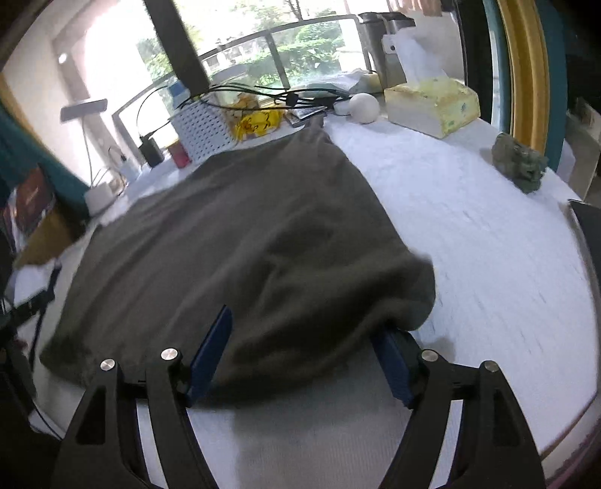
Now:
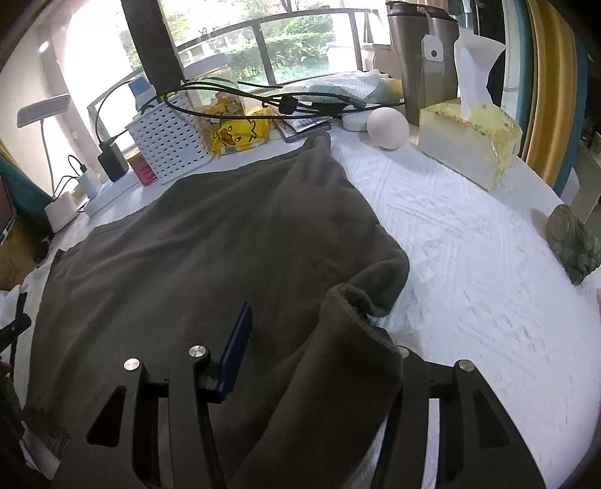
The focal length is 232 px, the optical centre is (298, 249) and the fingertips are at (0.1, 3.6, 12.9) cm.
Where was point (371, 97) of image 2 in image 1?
[357, 90]
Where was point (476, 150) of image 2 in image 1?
[424, 110]
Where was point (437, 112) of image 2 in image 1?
[394, 89]
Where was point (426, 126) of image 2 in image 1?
[390, 101]
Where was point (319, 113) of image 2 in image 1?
[315, 104]
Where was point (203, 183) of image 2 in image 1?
[222, 163]
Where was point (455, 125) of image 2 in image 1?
[407, 96]
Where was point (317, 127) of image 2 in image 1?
[316, 114]
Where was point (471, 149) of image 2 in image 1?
[421, 110]
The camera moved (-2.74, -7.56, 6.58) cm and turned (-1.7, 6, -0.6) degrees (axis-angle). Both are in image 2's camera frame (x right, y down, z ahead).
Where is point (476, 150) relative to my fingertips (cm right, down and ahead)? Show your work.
Same point in image 1: (424, 110)
Lens distortion: too large to triangulate
Depth by eye ≈ 13.6 cm
Right of the camera ≈ 14.6 cm
Down from the camera ≈ -8.2 cm
Offset = (right, down, depth) − fingertips = (14.6, -8.2, 13.6) − (0.1, 3.6, 12.9) = (14.5, -11.8, 0.7) cm
Between the fingers? no
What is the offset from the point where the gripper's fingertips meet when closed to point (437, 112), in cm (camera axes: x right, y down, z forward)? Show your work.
Same point in image 1: (394, 89)
Lens distortion: too large to triangulate
Depth by eye ≈ 15.1 cm
Right of the camera ≈ 12.3 cm
Down from the camera ≈ -12.1 cm
Offset = (right, down, depth) − fingertips = (12.3, -12.1, 15.1) − (0.1, 3.6, 12.9) = (12.2, -15.7, 2.2) cm
Between the fingers? no
